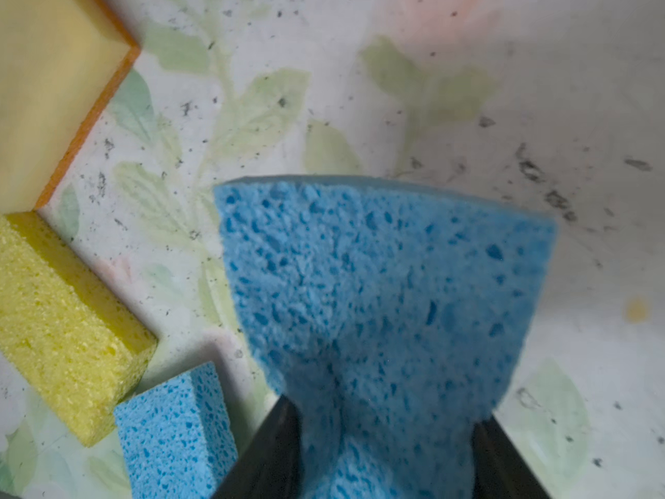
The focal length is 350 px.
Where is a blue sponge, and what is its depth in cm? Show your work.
Position in the image: (386, 280)
Edge pixels: (247, 337), (523, 337)
Size in pixels = 523 - 247 = 276 px
Real size ≈ 6.2 cm
Depth = focal length * real size / size in pixels = 350 * 6.2 / 276 = 7.9 cm
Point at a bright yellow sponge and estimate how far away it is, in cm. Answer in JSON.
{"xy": [48, 312], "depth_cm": 19.3}
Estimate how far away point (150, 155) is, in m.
0.176
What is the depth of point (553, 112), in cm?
12.2
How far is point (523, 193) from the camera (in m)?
0.129
